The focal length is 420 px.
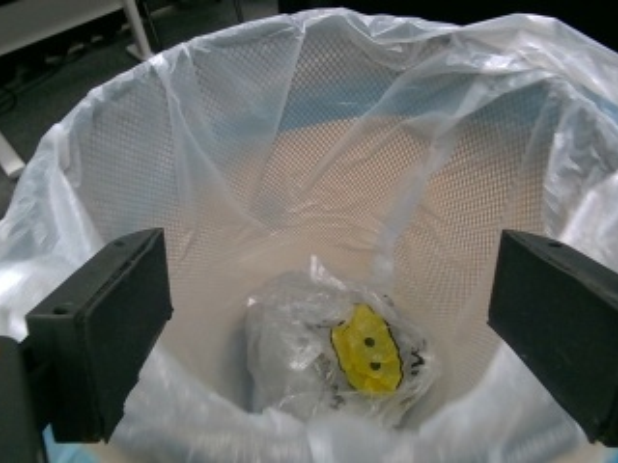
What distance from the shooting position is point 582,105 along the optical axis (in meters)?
0.179

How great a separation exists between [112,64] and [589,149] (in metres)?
2.178

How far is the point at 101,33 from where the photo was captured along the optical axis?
202.6 centimetres

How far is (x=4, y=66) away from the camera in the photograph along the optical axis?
1.739 m

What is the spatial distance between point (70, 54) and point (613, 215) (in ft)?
7.710

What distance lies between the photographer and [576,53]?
189 millimetres

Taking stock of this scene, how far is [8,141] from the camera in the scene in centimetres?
156.7

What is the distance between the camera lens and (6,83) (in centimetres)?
177.4

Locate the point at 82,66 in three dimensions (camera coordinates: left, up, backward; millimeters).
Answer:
(1076, 783, -1923)

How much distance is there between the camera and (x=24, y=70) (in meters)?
1.834

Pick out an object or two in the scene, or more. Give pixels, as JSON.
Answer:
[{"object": "crumpled plastic wrapper", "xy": [338, 352]}]

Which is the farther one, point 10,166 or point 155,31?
point 155,31

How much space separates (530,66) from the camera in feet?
0.645

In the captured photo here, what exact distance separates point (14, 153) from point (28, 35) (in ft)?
1.479

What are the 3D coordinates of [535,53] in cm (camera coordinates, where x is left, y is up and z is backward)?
(-10.4, 8.2, -19.5)

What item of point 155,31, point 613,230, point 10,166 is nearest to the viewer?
point 613,230

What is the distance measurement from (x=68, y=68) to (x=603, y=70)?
88.48 inches
